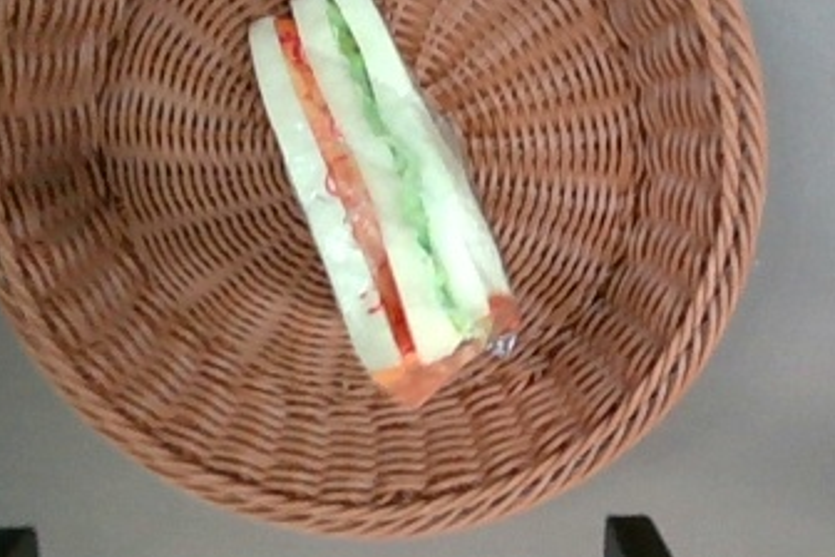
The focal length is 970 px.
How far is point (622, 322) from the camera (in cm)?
38.1
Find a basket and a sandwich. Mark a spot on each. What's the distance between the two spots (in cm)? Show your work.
Basket: at (560, 3), depth ≈ 36.6 cm
Sandwich: at (421, 289), depth ≈ 28.8 cm
Difference in the image plane ≈ 11.3 cm
Depth difference = 36.6 - 28.8 = 7.8 cm
Straight-line distance = √(difference in the image plane² + depth difference²) = √(11.3² + 7.8²) = 13.7 cm
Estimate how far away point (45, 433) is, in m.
0.441
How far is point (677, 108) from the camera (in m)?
0.357
